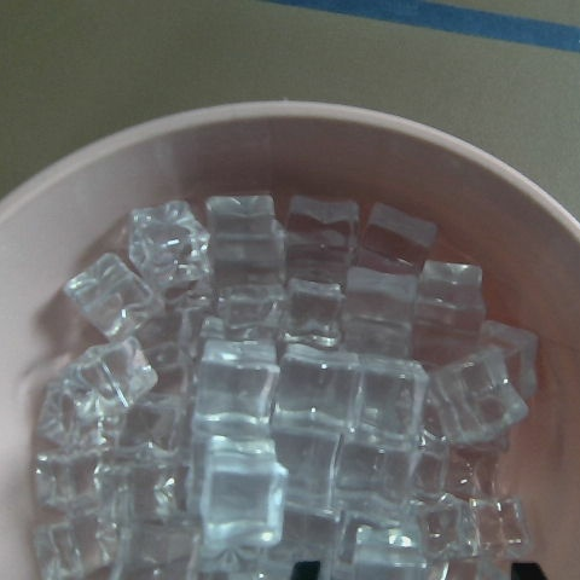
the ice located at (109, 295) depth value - 6.7 in
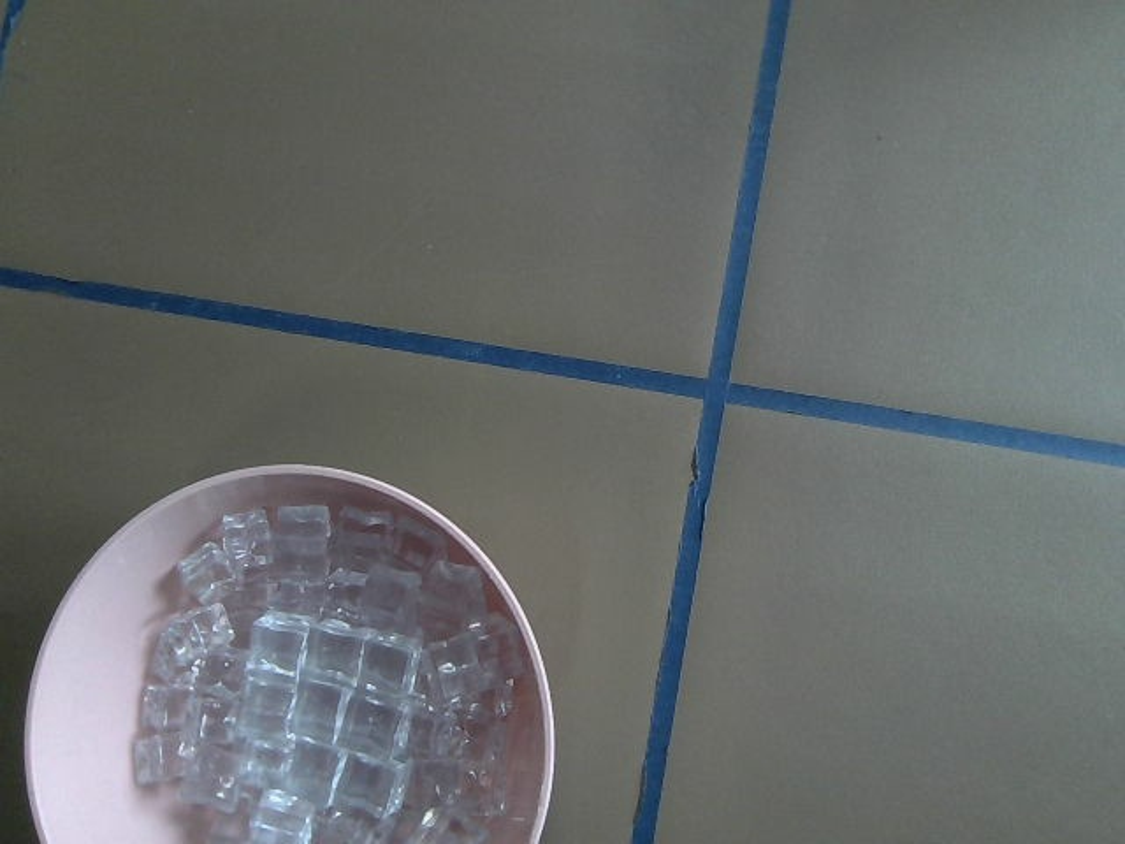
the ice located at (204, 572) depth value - 13.9 in
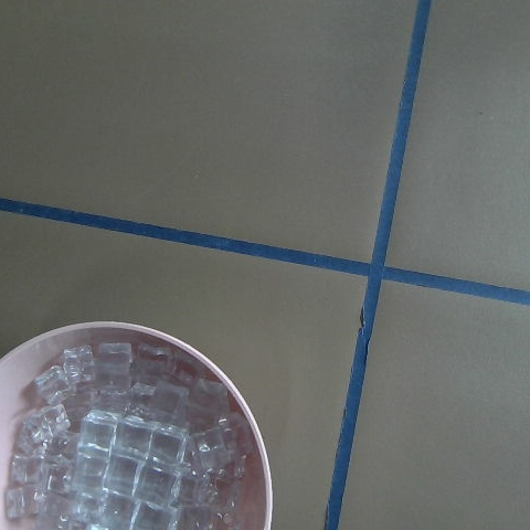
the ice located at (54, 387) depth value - 13.7 in
